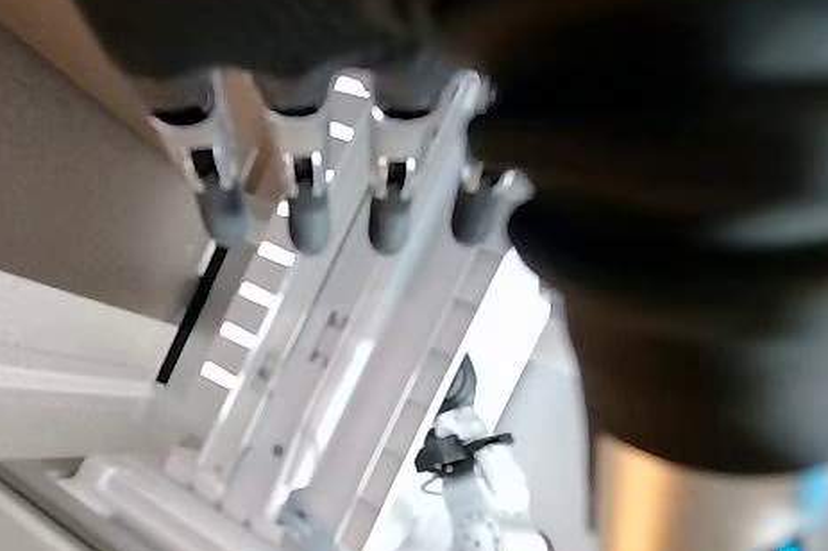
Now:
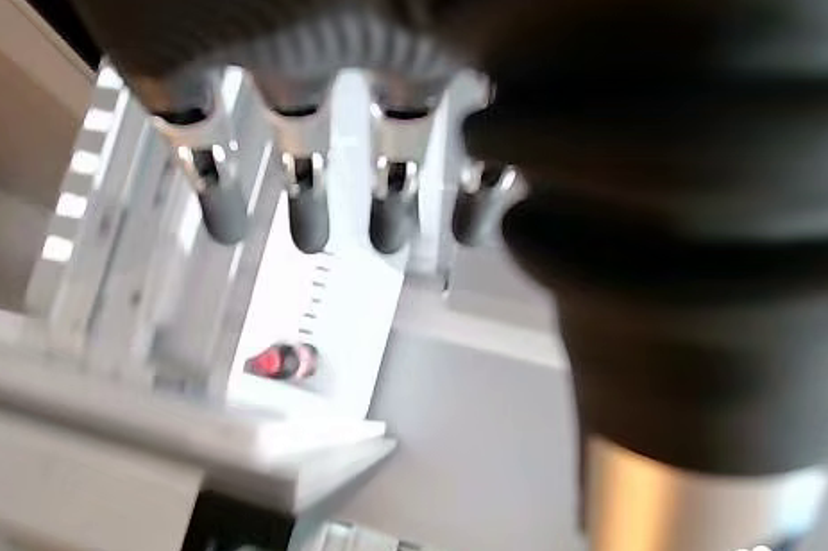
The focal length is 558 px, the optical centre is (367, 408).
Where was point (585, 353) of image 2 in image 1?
on the gripper
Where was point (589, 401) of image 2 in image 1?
on the gripper
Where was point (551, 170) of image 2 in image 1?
on the gripper
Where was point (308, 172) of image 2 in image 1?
on the gripper
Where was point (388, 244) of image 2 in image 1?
on the gripper
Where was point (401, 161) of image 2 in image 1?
on the gripper
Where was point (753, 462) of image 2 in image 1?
on the gripper
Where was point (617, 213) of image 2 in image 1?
on the gripper
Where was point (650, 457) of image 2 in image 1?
on the gripper
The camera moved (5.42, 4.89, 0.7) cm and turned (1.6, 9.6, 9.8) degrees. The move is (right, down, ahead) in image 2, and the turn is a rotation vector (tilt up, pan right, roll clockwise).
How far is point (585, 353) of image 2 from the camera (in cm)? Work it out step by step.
In image 1: it moves with the camera, so can't triangulate
Depth by eye ~ 7.3 cm
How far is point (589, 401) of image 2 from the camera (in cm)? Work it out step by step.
In image 1: it moves with the camera, so can't triangulate
Depth by eye ~ 7.9 cm
